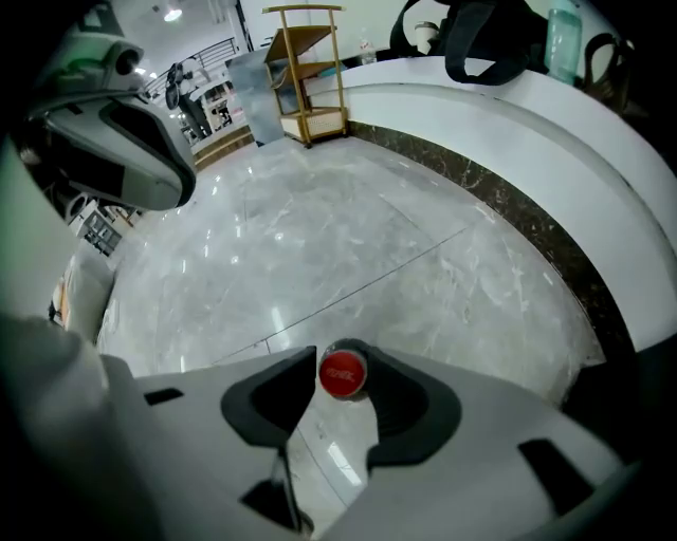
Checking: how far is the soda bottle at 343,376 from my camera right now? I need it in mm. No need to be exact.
94
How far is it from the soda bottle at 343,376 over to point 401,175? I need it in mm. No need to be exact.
612
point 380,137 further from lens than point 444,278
Yes
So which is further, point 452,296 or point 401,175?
point 401,175
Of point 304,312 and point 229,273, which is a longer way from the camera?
point 229,273
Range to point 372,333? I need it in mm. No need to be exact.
255
